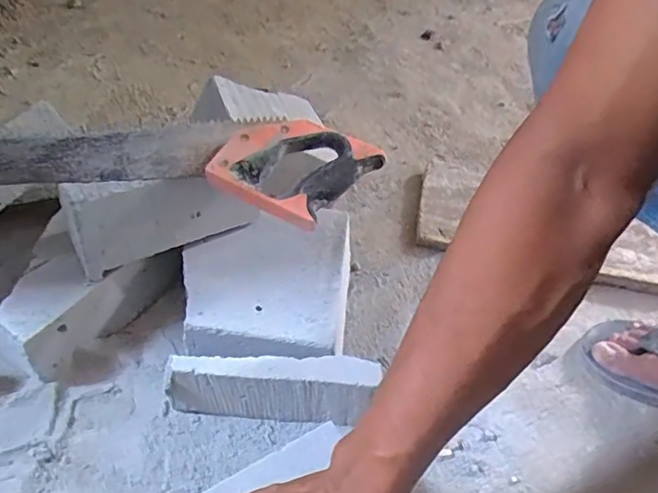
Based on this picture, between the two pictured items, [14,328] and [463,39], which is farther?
[463,39]

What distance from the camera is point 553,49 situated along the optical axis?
1.329 ft

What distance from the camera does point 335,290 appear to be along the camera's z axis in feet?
1.848

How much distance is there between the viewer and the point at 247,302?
546 millimetres

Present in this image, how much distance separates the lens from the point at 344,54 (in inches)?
44.17

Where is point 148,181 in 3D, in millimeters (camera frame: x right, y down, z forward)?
(-175, -62, 510)

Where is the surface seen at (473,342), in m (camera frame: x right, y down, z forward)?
(0.080, 0.054, 0.305)

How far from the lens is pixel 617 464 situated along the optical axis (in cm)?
54.1

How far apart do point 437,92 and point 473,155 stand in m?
0.196

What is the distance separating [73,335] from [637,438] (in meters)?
0.584

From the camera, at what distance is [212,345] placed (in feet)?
1.713

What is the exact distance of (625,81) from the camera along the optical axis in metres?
0.258

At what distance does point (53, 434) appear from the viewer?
498 mm

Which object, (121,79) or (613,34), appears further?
(121,79)

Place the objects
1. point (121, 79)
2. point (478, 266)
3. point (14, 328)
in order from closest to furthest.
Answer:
point (478, 266) < point (14, 328) < point (121, 79)

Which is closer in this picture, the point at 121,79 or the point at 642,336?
the point at 642,336

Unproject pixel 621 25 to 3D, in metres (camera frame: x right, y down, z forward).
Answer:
(0.135, -0.102, 0.257)

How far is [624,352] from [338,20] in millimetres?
930

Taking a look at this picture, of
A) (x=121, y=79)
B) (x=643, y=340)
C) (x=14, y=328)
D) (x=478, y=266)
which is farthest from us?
(x=121, y=79)

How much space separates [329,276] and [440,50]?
0.783m

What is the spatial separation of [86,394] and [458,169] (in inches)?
23.65

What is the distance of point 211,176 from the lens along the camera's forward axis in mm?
517

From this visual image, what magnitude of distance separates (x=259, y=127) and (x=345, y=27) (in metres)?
0.758
